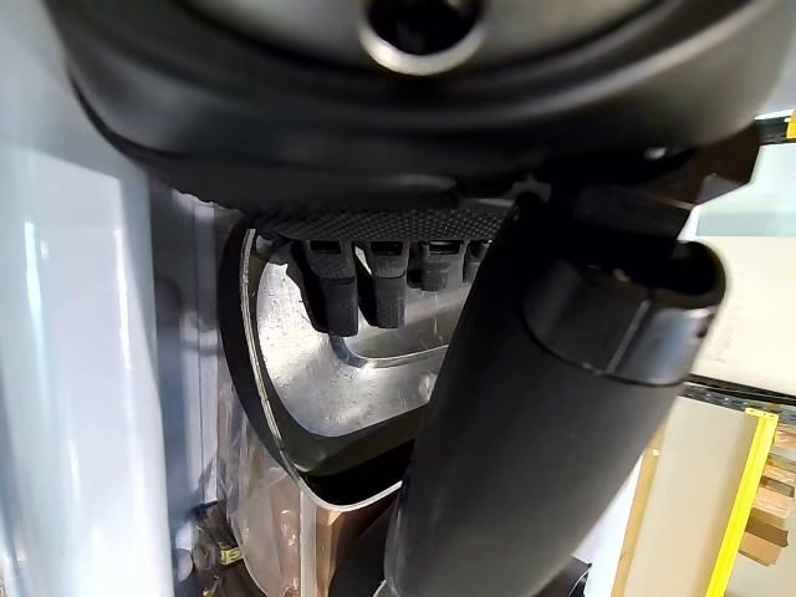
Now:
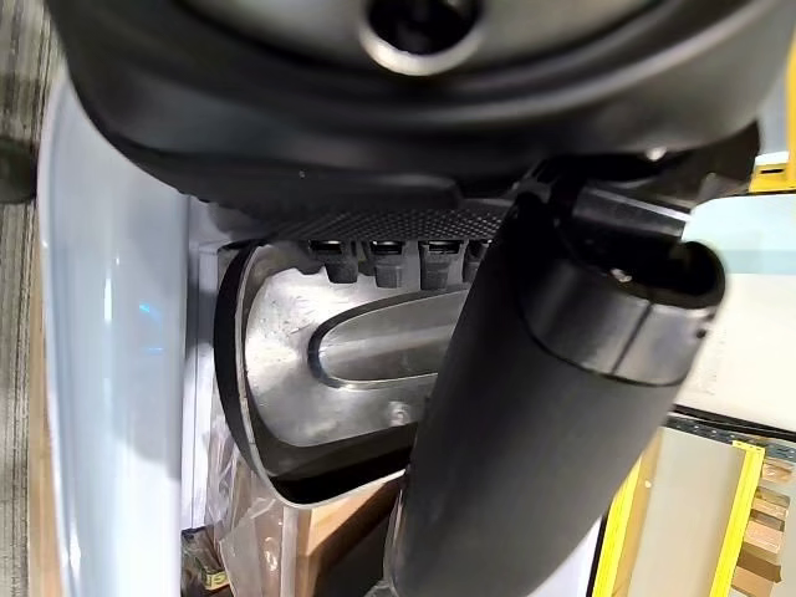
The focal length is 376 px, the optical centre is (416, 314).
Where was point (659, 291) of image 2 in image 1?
on the gripper
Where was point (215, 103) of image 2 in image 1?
on the gripper
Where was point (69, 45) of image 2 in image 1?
on the gripper
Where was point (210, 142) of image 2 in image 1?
on the gripper
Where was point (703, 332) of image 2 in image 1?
on the gripper
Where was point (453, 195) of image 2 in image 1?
on the gripper
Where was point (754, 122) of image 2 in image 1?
on the gripper
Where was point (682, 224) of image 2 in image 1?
on the gripper
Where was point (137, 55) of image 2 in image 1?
on the gripper
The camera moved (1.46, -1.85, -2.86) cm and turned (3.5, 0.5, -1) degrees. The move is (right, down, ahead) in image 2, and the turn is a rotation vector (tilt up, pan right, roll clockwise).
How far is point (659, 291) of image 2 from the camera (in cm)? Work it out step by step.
In image 1: it moves with the camera, so can't triangulate
Depth by eye ≈ 5.5 cm
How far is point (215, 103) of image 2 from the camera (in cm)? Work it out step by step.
In image 1: it moves with the camera, so can't triangulate
Depth by eye ≈ 4.9 cm
